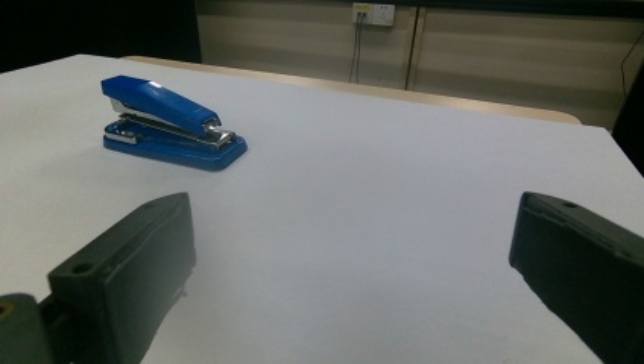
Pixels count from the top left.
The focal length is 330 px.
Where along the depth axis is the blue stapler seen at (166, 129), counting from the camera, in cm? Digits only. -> 28.7
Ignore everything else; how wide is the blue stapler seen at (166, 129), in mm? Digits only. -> 58
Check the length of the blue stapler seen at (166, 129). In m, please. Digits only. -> 0.118
